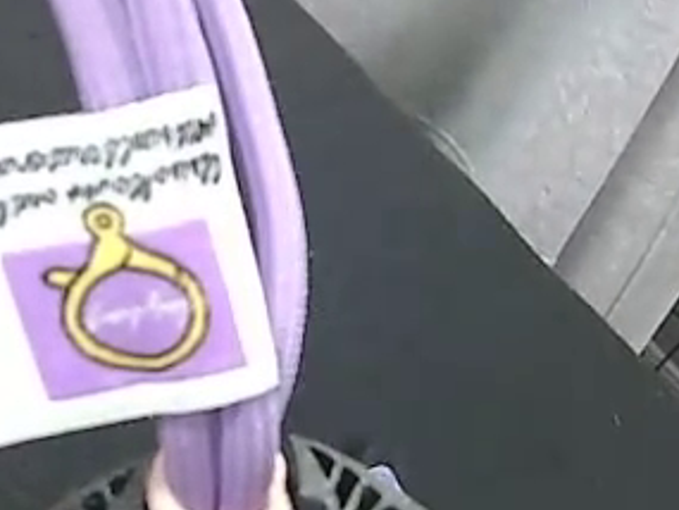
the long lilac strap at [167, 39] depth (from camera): 10.4 cm
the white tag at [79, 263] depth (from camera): 10.0 cm
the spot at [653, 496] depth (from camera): 44.2 cm
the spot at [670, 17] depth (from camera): 65.8 cm
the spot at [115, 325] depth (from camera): 10.1 cm
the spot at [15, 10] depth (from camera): 46.2 cm
